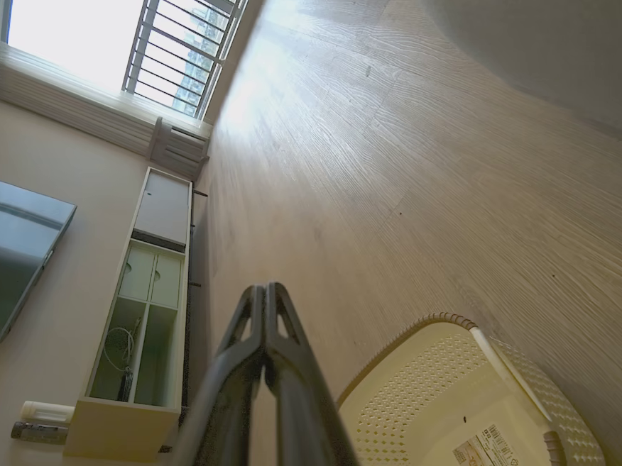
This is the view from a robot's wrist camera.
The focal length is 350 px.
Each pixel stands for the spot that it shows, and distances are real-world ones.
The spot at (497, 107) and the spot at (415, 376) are 18.9 inches apart.
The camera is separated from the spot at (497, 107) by 25.6 inches.
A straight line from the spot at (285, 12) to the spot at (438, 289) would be 88.3 inches long.
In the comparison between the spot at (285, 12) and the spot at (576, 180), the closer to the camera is the spot at (576, 180).
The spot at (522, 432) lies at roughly 18.0 inches from the camera.
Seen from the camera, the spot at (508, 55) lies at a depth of 12.8 inches.
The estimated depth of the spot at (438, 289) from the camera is 25.5 inches.
